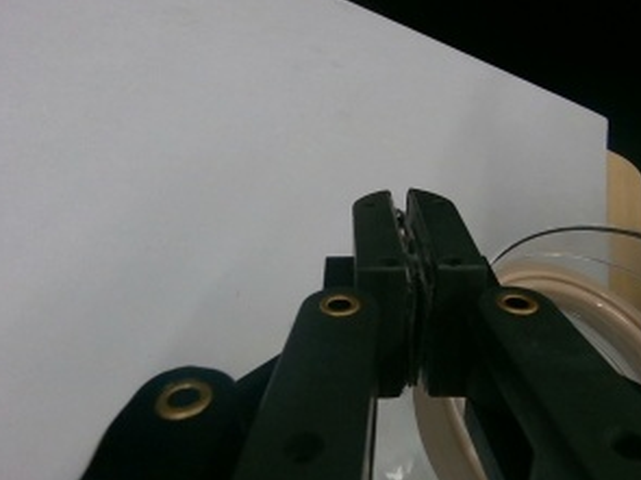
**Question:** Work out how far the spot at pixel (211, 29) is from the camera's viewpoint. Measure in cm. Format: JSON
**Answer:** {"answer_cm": 33.8}

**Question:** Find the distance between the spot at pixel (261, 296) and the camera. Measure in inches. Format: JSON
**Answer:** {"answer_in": 8.5}

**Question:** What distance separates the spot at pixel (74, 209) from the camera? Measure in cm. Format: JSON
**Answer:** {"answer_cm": 22.3}

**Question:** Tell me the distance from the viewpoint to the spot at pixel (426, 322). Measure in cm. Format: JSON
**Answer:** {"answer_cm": 8.4}

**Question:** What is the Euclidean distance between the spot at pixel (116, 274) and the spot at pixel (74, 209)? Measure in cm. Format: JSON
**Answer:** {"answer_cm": 4.1}

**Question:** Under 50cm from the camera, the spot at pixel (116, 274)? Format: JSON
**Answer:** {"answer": true}

